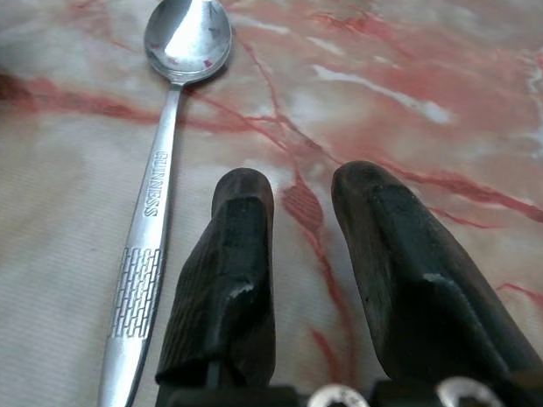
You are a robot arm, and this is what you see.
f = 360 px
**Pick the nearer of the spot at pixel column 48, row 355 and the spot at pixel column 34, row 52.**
the spot at pixel column 48, row 355

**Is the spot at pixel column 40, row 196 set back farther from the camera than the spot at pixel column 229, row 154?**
no

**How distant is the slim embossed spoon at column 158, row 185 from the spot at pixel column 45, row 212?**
35 millimetres

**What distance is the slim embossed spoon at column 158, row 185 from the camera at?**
118 millimetres

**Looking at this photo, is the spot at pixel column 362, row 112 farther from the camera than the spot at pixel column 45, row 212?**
yes

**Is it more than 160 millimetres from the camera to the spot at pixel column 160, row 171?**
no

